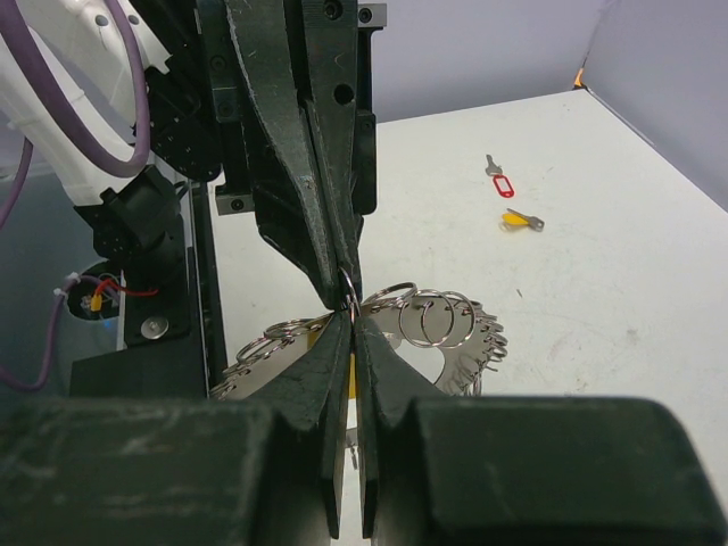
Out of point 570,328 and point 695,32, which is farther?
point 695,32

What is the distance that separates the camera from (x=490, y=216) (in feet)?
2.025

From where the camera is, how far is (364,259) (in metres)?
0.568

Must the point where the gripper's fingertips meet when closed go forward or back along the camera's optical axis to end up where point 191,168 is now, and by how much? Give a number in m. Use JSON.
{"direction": "forward", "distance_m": 0.162}

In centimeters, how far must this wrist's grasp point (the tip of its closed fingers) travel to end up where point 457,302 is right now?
5.1

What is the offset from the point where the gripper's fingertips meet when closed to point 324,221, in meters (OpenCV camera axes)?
(-0.010, -0.036, 0.008)

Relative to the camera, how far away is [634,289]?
0.538 meters

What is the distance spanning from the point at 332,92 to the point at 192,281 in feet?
1.395

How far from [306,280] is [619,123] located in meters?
0.615

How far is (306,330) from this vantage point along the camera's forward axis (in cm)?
16.5

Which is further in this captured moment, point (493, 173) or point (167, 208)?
point (493, 173)

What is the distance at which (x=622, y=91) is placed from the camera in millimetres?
773

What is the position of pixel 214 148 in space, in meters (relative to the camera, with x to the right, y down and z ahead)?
(-0.095, -0.080, 0.289)

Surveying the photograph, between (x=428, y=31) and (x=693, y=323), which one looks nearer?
(x=693, y=323)

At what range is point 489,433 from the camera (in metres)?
0.032

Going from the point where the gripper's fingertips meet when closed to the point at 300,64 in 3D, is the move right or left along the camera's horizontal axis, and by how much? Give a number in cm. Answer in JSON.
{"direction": "left", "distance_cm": 2.0}

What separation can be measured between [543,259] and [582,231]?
8.4 cm

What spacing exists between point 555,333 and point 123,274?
19.76 inches

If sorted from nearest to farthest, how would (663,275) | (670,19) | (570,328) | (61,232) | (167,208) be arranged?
(167,208)
(570,328)
(663,275)
(61,232)
(670,19)

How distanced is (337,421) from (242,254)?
51.4cm

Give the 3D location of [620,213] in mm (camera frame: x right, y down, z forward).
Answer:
(363, -81, 622)

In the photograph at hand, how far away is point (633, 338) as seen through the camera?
0.494 m

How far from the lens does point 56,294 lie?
1.704 ft

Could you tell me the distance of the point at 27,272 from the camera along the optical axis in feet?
1.806

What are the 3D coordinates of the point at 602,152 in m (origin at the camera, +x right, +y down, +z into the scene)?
(0.385, -0.189, 0.710)

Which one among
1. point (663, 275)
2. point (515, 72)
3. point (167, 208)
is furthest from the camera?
point (515, 72)

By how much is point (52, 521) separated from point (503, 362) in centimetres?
48.6
